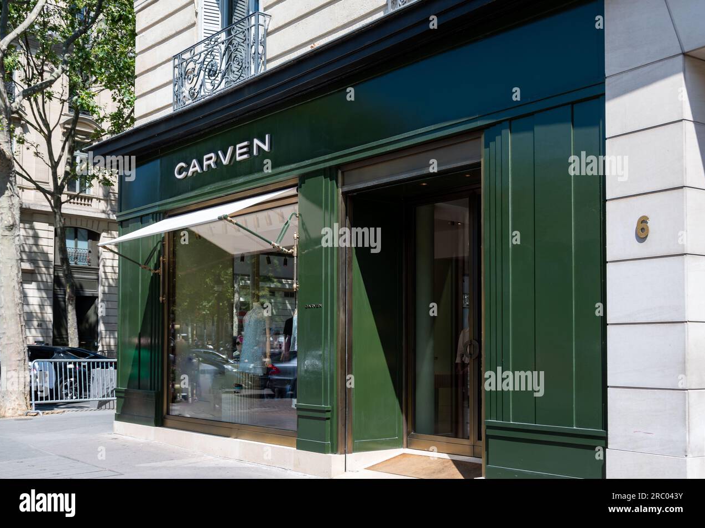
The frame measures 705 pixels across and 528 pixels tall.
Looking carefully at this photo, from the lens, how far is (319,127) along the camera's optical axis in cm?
895

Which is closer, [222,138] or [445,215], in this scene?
[445,215]

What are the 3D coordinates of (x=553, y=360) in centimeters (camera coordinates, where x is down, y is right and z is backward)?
(82, 170, -624)

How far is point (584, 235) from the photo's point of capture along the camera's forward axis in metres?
6.10

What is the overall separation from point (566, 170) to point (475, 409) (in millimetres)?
3256

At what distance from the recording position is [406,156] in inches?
313

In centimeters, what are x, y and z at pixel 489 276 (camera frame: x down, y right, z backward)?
(12, 128, -687)

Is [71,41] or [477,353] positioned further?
[71,41]

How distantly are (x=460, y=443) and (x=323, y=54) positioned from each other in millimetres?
4789

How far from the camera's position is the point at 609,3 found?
6.01 metres

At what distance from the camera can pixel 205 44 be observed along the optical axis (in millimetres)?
11254

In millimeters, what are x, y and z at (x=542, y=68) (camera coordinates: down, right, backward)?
(-1737, 1686, -6515)

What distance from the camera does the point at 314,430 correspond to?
8.58 meters

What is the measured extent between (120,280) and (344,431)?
6081mm

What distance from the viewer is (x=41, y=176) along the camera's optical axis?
32.9 meters

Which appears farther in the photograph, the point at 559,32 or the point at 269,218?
the point at 269,218

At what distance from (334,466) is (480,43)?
15.7 ft

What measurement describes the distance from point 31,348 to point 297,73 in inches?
503

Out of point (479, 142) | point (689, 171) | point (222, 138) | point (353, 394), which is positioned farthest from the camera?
point (222, 138)

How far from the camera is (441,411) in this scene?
346 inches

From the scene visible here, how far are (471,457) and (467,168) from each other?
3.26 metres

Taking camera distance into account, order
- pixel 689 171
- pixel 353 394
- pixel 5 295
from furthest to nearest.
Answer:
pixel 5 295 > pixel 353 394 > pixel 689 171
